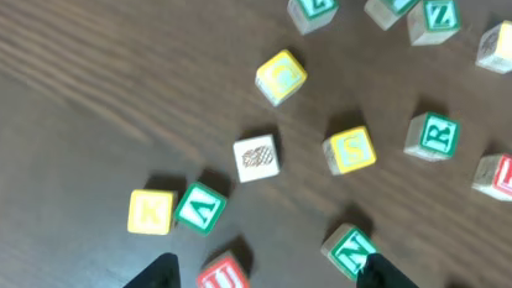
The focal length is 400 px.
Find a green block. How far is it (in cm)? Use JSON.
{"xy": [199, 209], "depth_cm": 30.1}
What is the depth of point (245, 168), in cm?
30.7
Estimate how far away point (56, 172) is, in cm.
32.6
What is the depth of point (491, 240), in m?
0.345
